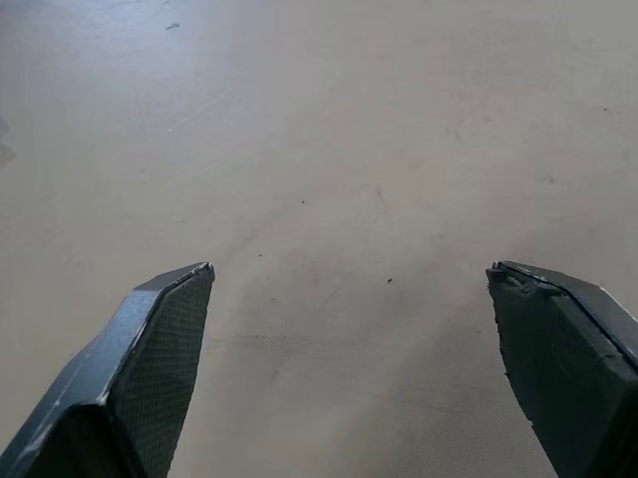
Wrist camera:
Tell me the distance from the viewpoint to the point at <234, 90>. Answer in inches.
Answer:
7.4 inches
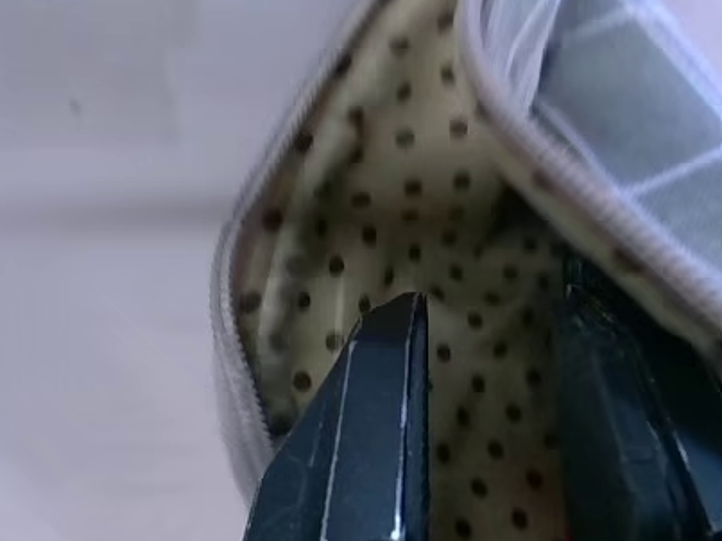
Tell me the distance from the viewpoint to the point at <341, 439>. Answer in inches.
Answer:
2.6 inches
